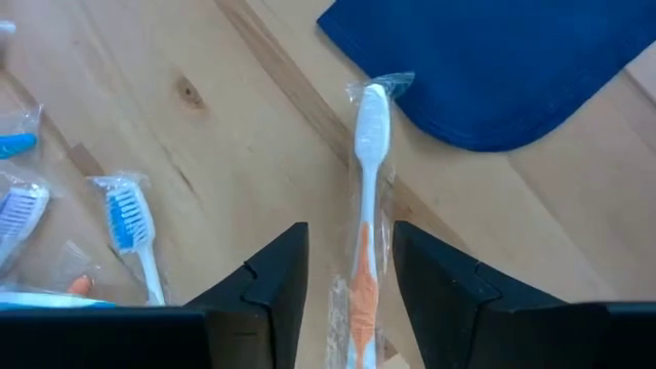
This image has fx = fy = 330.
The axial distance from the jaws to the blue-bristled toothbrush near (129, 221) is 3.7 centimeters.
The off-center distance of the blue-bristled toothbrush near (129, 221) from the gripper centerline is 9.9 centimeters to the left.
